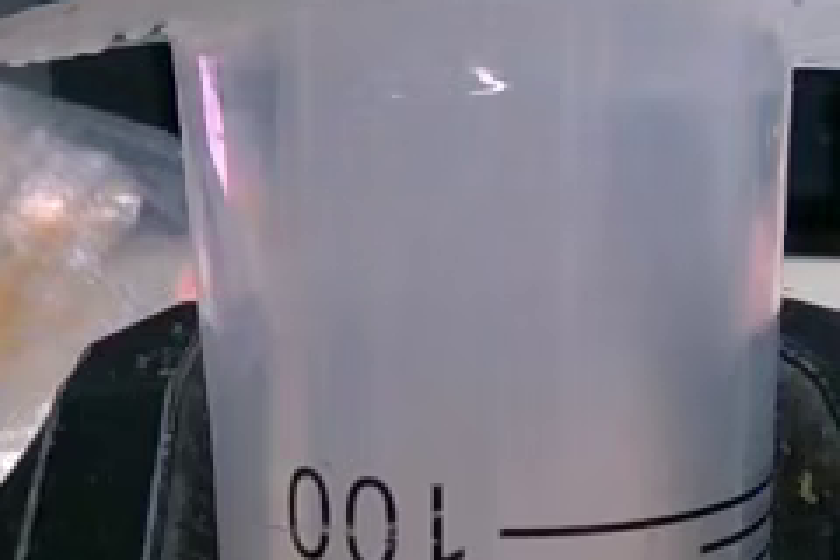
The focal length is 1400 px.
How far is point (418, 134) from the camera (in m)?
0.070
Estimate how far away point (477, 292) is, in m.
0.070
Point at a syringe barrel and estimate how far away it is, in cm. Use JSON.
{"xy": [495, 211], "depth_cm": 6.9}
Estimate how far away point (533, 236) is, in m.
0.069
